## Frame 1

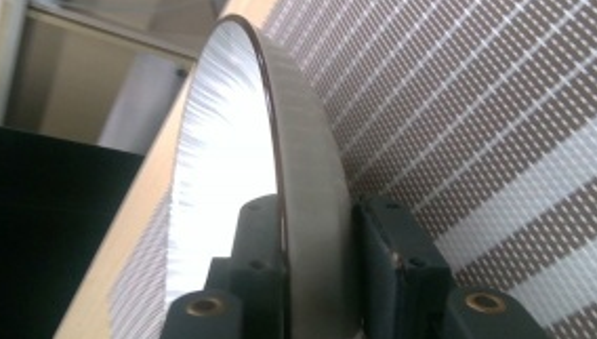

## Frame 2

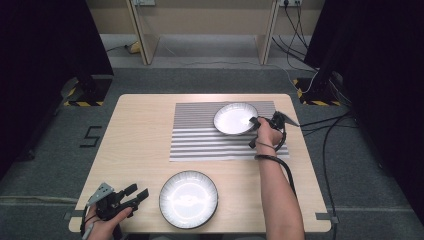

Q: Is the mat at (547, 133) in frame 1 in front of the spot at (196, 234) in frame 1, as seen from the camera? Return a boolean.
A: True
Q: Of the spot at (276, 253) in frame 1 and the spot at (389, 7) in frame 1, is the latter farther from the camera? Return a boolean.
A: True
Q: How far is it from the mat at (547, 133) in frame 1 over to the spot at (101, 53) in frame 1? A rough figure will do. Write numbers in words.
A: One thousand five hundred ninety-nine millimetres.
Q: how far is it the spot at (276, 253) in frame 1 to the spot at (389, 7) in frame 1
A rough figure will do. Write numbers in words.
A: One hundred seventeen millimetres.
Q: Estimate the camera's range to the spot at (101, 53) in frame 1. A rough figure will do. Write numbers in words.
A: One thousand four hundred ninety-eight millimetres.
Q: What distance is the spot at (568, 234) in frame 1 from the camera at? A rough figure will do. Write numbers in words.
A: One hundred six millimetres.
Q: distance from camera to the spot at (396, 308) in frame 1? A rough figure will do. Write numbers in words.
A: Seventy-three millimetres.
